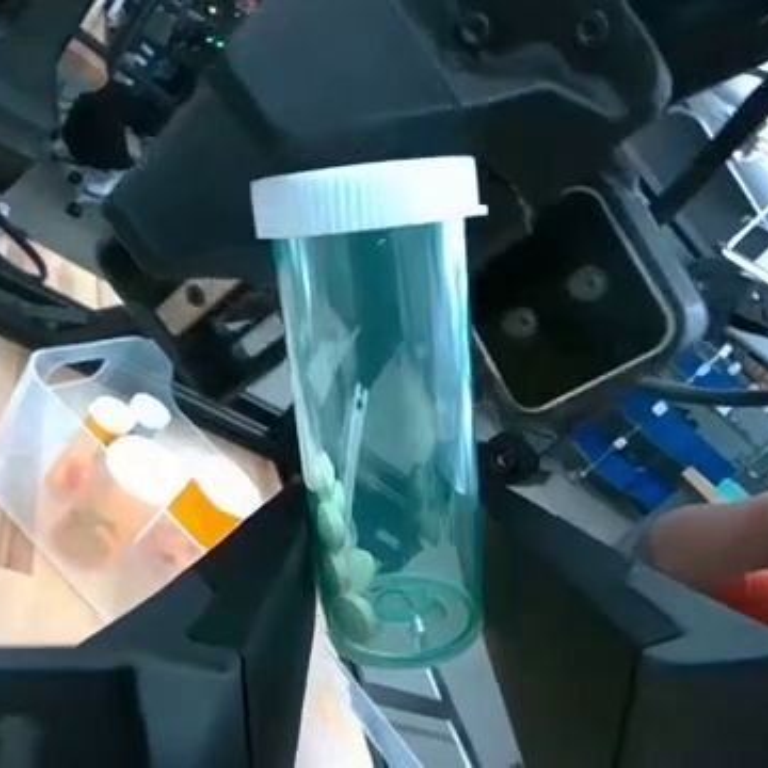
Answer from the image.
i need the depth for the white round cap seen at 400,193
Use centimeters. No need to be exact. The camera is 8 cm from the white round cap seen at 400,193.
